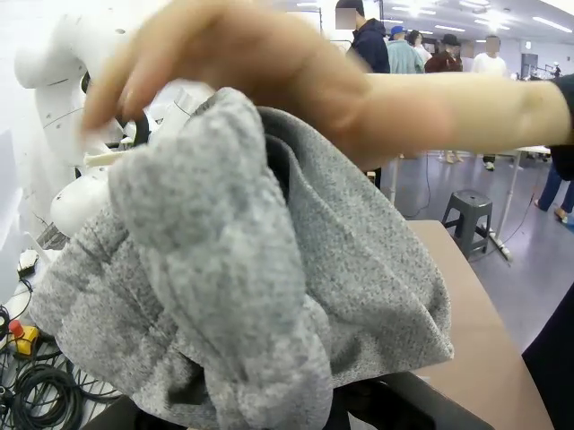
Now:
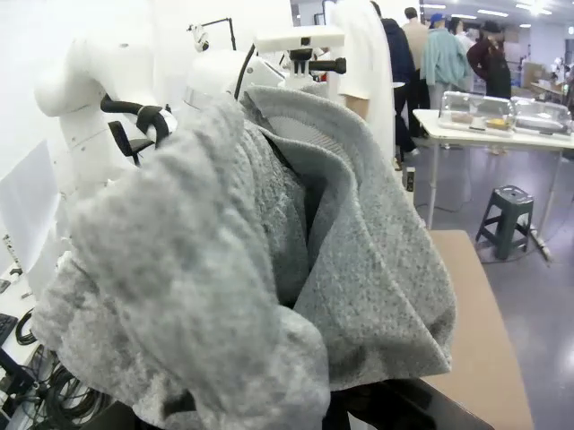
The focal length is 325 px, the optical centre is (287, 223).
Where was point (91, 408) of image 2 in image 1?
[63, 415]
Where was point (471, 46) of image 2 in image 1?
[429, 58]
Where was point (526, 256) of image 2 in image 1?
[485, 257]
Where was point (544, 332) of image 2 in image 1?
[511, 327]
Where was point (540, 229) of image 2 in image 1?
[498, 232]
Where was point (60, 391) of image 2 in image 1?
[27, 398]
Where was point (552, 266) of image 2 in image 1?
[512, 265]
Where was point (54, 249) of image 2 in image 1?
[18, 242]
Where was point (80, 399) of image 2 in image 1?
[49, 405]
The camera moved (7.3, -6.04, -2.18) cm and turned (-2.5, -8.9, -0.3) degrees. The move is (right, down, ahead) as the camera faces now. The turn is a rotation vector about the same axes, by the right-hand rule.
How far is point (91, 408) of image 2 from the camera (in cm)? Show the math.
Match in image 1: (63, 415)
Lens distortion: too large to triangulate
Depth ≈ 59.5 cm
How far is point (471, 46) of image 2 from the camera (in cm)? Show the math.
Match in image 1: (429, 58)
Lens distortion: too large to triangulate
Depth ≈ 306.3 cm
